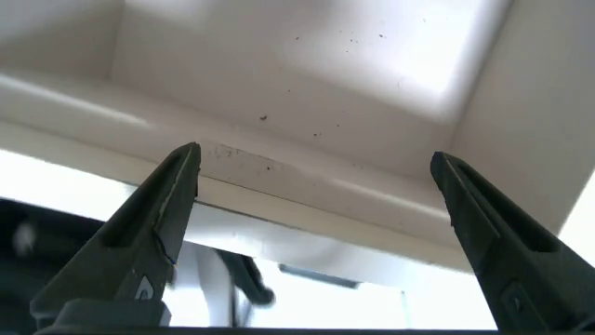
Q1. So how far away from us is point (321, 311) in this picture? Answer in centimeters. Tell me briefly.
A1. I'd estimate 76.9 cm.

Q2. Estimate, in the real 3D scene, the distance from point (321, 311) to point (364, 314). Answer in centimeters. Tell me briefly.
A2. Roughly 11.5 cm.

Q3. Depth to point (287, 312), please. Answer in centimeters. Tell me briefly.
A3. Estimated at 76.1 cm.

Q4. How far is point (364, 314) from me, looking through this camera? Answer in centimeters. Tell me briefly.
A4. Close to 78.1 cm.

